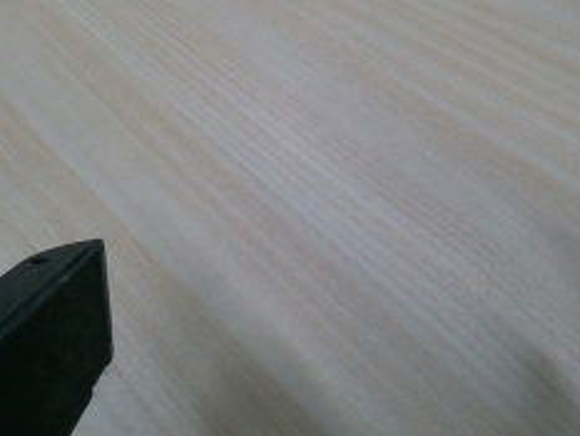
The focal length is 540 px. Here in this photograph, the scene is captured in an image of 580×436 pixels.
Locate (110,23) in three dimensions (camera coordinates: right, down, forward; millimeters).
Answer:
(-57, -62, 173)

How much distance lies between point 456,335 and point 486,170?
0.142ft

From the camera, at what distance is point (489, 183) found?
13.2 centimetres

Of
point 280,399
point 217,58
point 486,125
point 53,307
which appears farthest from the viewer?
point 217,58

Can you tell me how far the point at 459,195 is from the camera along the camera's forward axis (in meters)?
0.13

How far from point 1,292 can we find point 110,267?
6.2 cm

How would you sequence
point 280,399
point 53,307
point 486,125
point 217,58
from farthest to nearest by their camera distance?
point 217,58, point 486,125, point 280,399, point 53,307

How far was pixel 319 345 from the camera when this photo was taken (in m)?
0.12

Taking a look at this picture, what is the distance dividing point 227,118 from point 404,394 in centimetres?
8.5

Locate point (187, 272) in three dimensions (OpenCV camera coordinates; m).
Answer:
(-0.024, 0.013, 0.131)

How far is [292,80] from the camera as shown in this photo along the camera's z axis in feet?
0.51

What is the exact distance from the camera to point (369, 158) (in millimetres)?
140

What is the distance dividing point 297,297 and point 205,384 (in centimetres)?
2.8

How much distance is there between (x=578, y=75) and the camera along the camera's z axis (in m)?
0.14

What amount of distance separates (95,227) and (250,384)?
0.188 ft

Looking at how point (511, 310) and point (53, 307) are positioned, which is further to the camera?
point (511, 310)

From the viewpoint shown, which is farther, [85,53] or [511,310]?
[85,53]

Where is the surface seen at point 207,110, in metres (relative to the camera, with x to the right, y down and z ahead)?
(-0.023, -0.030, 0.152)

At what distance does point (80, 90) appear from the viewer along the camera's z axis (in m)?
0.16

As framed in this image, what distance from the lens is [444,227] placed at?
12.8cm

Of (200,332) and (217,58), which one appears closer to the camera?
(200,332)

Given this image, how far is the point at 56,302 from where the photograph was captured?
0.246 ft

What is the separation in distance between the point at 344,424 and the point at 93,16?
0.478ft
